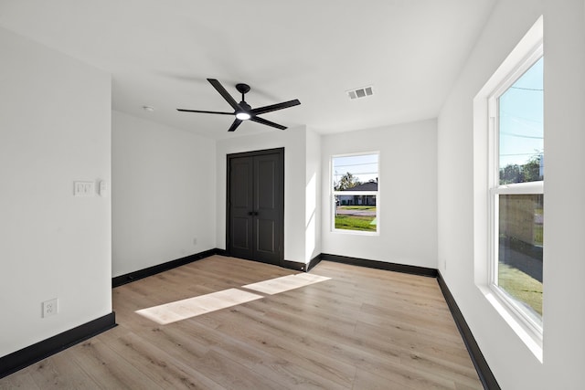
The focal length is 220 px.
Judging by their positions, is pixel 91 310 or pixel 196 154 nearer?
pixel 91 310

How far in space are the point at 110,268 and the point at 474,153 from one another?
3.51 meters

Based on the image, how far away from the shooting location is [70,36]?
170 cm

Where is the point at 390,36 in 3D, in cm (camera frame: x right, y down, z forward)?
(76, -123, 168)

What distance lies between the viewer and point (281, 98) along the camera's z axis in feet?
8.98

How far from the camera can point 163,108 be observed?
3074 mm

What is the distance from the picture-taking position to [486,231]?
1737 mm

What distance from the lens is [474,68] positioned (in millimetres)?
1771

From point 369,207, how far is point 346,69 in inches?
101

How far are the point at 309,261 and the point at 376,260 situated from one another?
1197 millimetres

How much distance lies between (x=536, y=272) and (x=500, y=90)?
1236mm

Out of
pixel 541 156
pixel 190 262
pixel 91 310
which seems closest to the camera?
pixel 541 156

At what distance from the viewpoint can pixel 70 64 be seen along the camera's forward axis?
1.93 m

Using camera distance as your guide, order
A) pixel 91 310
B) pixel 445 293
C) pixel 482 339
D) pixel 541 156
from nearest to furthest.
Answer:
pixel 541 156 → pixel 482 339 → pixel 91 310 → pixel 445 293

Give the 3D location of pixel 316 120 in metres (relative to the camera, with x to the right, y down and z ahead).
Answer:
(0.40, -1.22, 3.54)

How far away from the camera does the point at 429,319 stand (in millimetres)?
2309

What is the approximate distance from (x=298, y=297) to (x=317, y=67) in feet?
8.73

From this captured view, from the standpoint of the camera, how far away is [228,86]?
2.43 metres

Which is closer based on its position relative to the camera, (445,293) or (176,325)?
(176,325)

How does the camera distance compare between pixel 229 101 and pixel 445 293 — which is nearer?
pixel 229 101

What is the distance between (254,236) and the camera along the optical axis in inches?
171

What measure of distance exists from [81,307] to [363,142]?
432 cm

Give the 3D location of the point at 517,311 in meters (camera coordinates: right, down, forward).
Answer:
(1.33, 0.69, 1.28)
